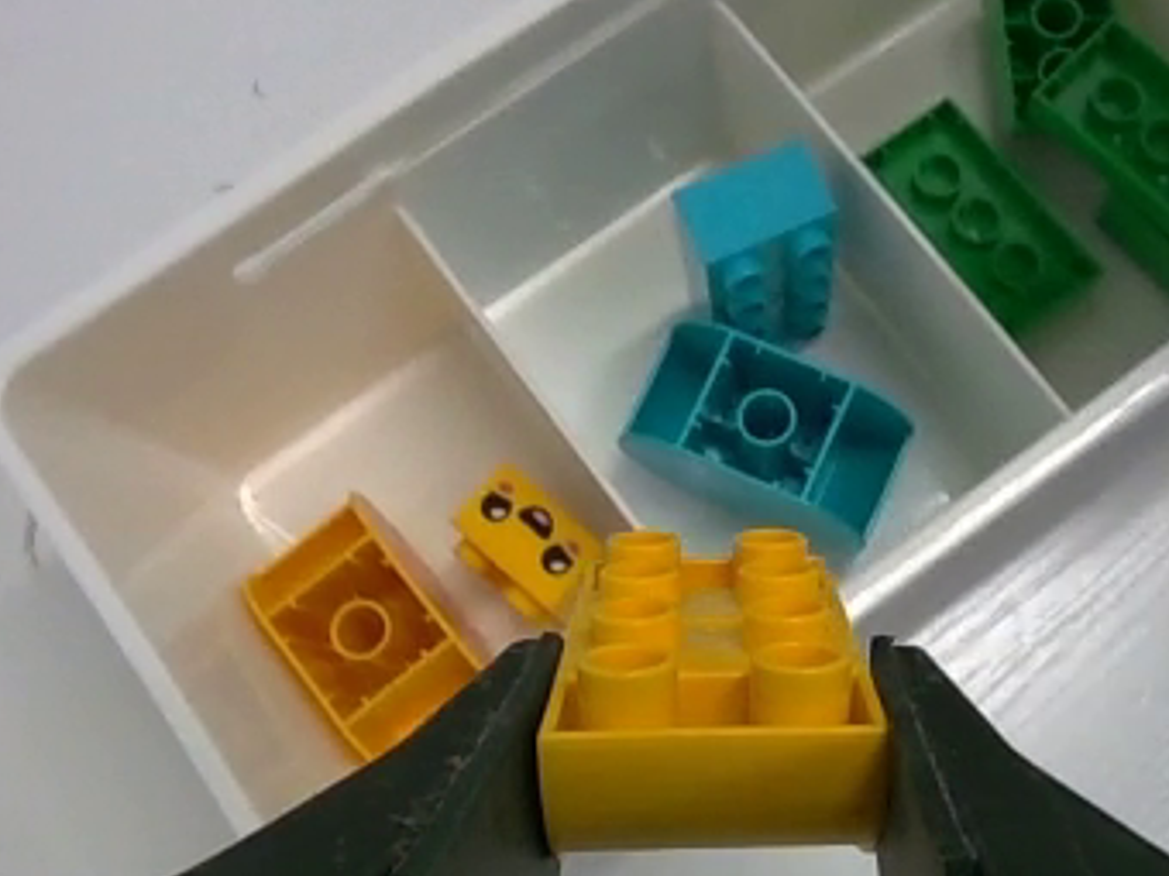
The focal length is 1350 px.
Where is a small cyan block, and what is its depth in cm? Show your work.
Pixel: (758, 221)
Opposite edges: (703, 276), (835, 227)
Apparent size = sqrt((835 - 703)^2 + (276 - 227)^2) = 141 px
Real size ≈ 3.1 cm
Distance = focal length * real size / apparent size = 1350 * 3.1 / 141 = 29.7 cm
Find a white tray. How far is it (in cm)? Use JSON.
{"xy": [214, 383], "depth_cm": 30.3}
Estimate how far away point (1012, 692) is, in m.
0.332
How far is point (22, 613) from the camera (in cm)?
33.9
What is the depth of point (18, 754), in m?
0.330
